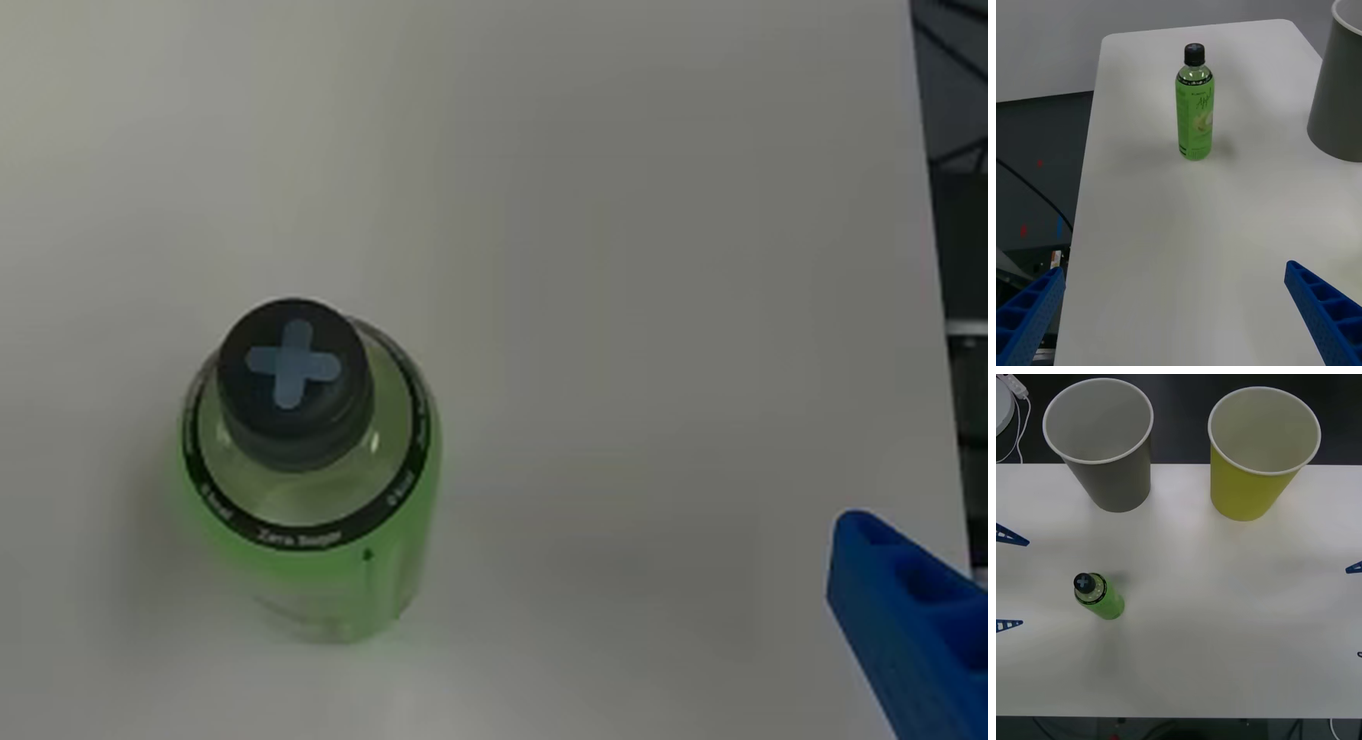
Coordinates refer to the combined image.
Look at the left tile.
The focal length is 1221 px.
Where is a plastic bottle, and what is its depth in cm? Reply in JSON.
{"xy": [307, 462], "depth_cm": 24.3}
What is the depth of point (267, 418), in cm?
23.3
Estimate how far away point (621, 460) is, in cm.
43.6
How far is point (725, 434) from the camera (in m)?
0.440
